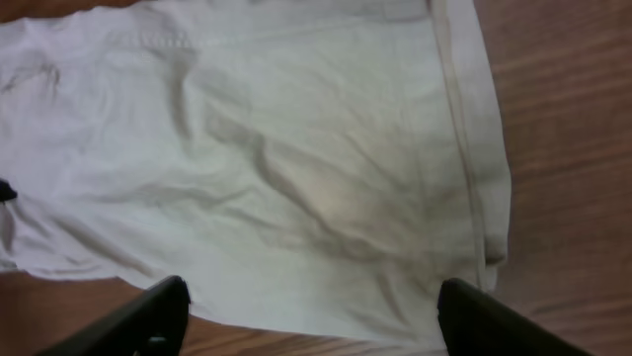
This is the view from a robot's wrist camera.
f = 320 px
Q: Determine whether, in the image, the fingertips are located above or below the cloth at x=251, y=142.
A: below
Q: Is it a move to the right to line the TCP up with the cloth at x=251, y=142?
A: no
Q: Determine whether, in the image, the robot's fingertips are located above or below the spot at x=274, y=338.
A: above
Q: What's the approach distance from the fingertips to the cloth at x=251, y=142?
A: about 18.5 centimeters
